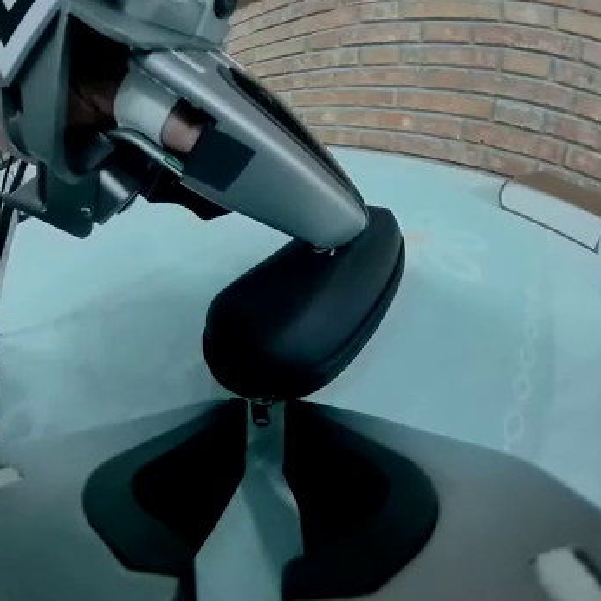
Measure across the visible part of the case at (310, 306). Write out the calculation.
Physical size: about 5.6 cm
Endpoints: (274, 253), (349, 362)
Size in pixels = sqrt((349 - 274)^2 + (362 - 253)^2) = 132 px
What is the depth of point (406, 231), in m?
0.259
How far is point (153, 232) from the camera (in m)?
0.287
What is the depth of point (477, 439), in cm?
9.0
